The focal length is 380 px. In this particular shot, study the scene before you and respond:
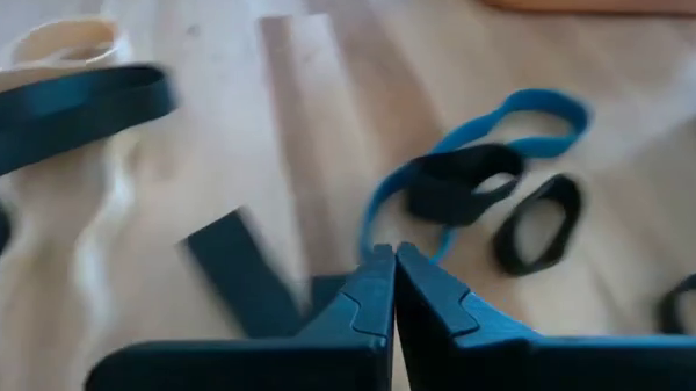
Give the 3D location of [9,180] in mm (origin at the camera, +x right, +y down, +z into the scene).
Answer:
(-140, -6, 159)

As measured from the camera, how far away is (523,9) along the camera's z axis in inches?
10.39

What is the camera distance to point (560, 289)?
161mm

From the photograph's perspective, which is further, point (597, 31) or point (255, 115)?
point (597, 31)

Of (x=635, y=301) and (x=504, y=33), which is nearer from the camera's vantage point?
(x=635, y=301)

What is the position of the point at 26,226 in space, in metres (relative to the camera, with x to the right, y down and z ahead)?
(-0.126, 0.012, 0.151)

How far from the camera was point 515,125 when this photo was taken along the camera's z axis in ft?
0.683

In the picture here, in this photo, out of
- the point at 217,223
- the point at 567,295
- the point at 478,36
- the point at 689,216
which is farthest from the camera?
the point at 478,36

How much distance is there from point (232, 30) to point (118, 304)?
16.4cm

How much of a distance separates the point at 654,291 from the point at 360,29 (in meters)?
0.212

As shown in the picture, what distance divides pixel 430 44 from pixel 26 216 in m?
0.226

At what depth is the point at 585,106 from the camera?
201 millimetres

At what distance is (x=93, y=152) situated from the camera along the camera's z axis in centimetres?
17.5

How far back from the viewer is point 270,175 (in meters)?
0.177

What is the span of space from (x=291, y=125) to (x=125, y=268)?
97 mm

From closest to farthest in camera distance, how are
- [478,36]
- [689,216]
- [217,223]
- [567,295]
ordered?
1. [217,223]
2. [567,295]
3. [689,216]
4. [478,36]

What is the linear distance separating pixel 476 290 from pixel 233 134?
13.5 cm

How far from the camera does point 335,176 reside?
18.0 cm

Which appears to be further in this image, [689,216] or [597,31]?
[597,31]

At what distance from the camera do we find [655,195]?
7.58 inches

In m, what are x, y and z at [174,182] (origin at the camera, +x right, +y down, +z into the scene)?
(-0.078, -0.006, 0.171)

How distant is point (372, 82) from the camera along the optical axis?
21.5 centimetres

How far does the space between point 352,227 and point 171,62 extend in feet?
0.455
